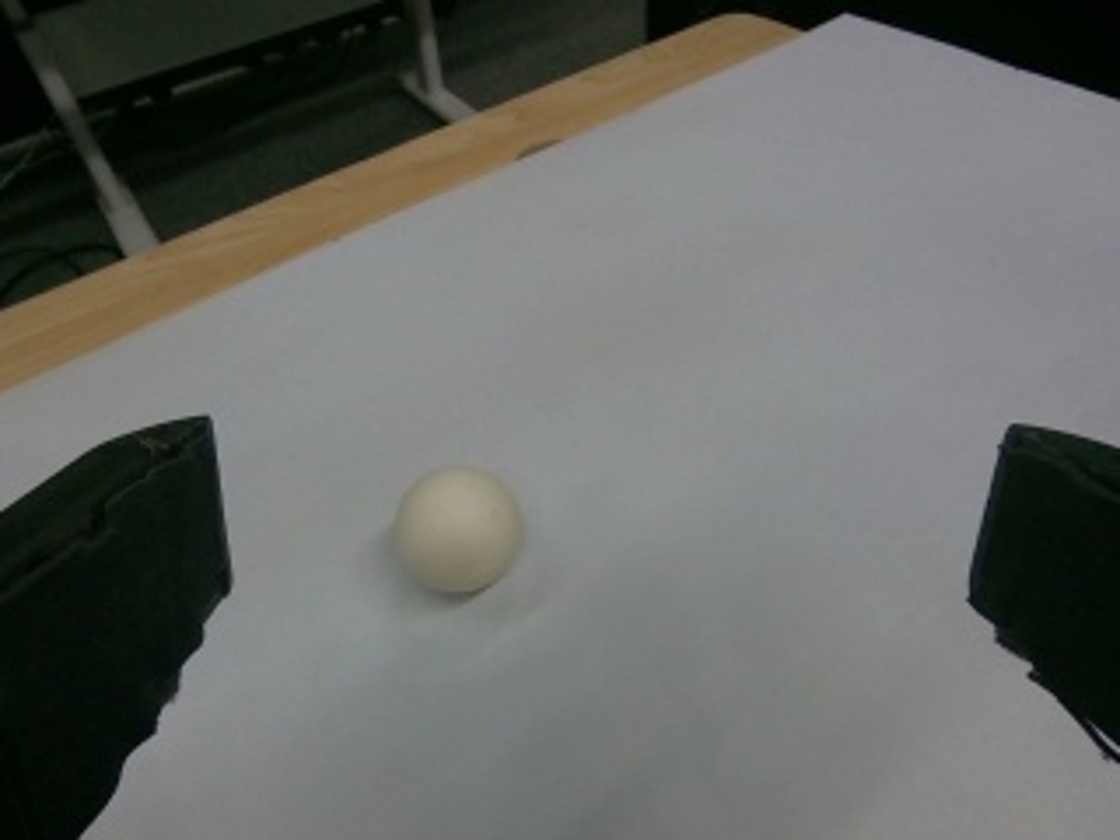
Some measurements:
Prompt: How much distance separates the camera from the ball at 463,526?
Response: roughly 22.5 cm

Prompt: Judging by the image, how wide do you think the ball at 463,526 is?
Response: roughly 3.9 cm

